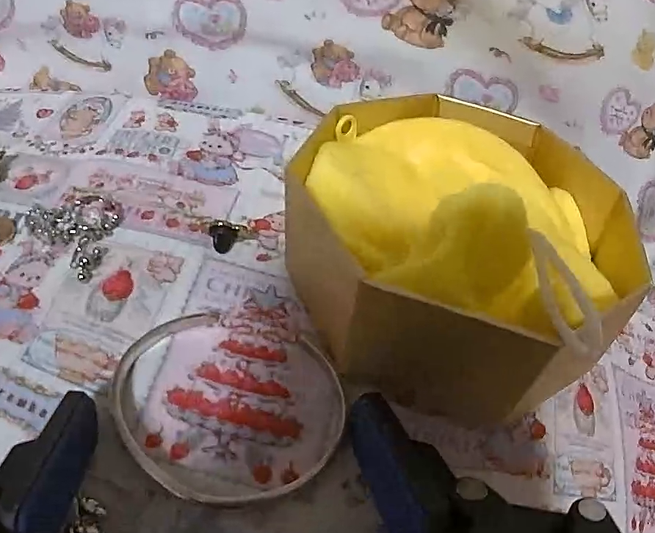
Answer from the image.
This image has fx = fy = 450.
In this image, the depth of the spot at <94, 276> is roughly 5.4 in.
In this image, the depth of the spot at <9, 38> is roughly 7.3 in.
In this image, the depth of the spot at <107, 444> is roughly 4.1 in.
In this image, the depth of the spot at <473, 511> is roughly 2.7 in.
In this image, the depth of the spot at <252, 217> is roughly 6.8 in.
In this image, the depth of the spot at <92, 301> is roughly 5.1 in.
